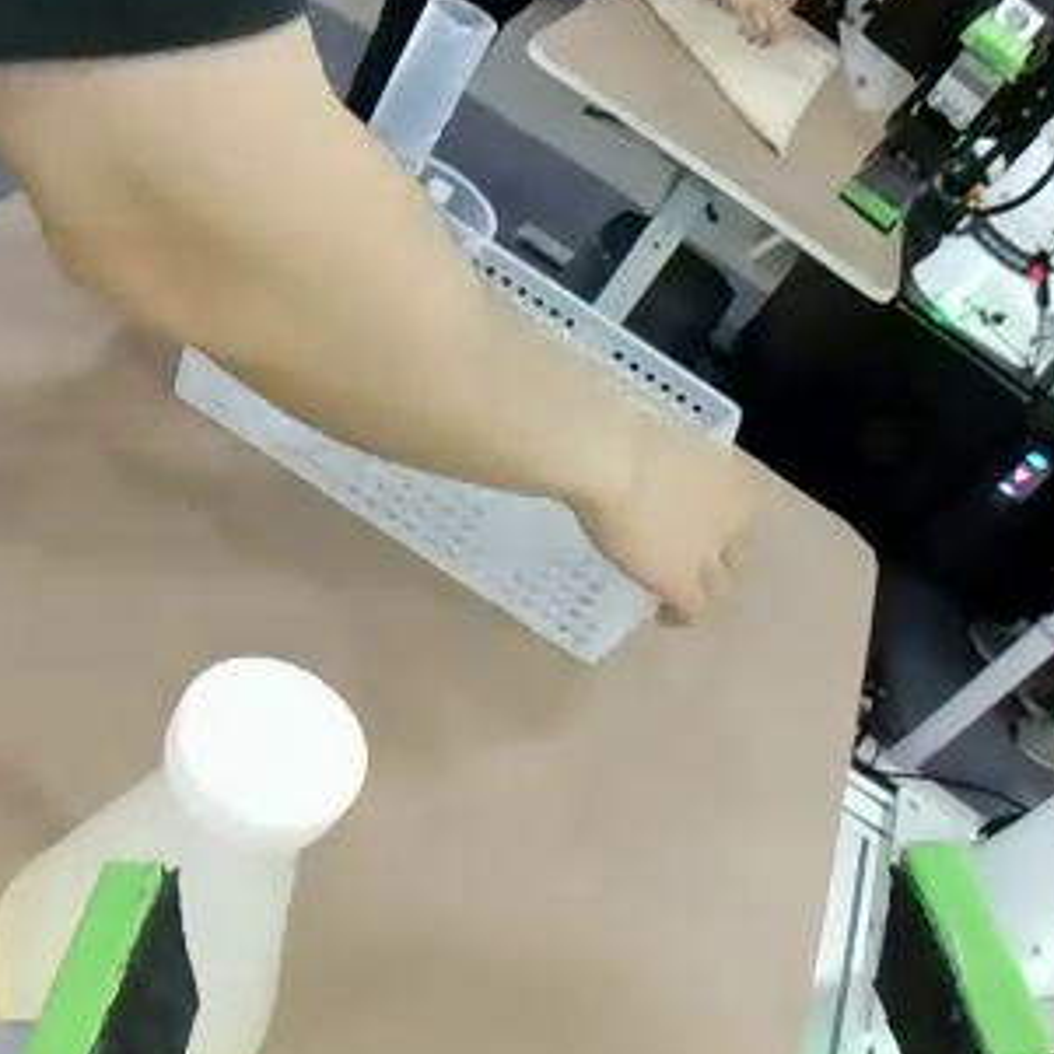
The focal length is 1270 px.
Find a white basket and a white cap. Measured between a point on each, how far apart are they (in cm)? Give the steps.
White basket: at (519, 548), depth ~ 63.1 cm
White cap: at (260, 740), depth ~ 31.5 cm
Offset across the image ~ 7.6 cm
Depth offset = 63.1 - 31.5 = 31.6 cm
Straight-line distance = sqrt(offset across the image**2 + depth offset**2) = sqrt(7.6**2 + 31.6**2) = 32.5 cm
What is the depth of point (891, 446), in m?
1.999
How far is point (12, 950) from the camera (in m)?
0.391
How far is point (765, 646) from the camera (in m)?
0.752
